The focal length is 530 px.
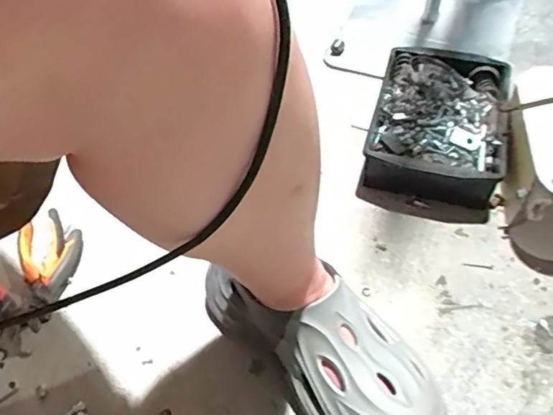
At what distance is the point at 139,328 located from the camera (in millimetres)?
613

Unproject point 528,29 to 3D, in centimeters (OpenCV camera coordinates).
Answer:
(46.4, -32.8, 97.9)

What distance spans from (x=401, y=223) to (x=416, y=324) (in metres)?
0.146

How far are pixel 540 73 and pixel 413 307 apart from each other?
15.32 inches

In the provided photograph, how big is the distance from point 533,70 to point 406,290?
1.229ft

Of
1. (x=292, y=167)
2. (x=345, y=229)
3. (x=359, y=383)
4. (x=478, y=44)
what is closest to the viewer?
(x=292, y=167)

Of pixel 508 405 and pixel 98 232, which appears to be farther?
pixel 98 232

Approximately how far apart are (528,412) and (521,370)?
45 mm

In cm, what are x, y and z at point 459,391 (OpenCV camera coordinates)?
(19.0, 19.1, 55.1)

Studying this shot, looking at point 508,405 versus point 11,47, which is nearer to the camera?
point 11,47

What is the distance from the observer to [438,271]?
2.103ft

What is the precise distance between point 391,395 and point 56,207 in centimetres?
48.6

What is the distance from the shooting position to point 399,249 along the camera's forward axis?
2.173 ft

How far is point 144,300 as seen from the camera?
0.639m

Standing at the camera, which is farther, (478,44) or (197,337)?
(478,44)

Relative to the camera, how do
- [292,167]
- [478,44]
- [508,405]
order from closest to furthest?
[292,167] < [508,405] < [478,44]

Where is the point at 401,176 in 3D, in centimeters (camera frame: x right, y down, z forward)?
(16.1, -4.0, 68.3)

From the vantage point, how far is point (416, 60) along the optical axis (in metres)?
0.788

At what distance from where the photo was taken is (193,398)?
55.4cm

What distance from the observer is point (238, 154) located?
0.812ft

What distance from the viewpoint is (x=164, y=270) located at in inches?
25.93

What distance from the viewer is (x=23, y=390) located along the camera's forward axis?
0.565 metres

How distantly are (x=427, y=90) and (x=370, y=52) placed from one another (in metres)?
0.198
